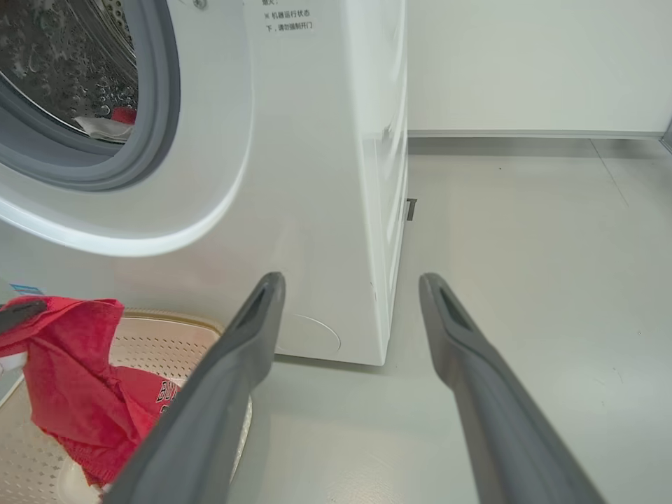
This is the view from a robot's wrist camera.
**Question:** Point to a white washing machine, then give the depth in meters.
**Answer:** x=311, y=174, 0.254 metres

**Question:** Which is at a greater distance from the camera, pixel x=439, y=316 or pixel x=652, y=59?
**Answer:** pixel x=652, y=59

**Question:** basket visible?
**Answer:** yes

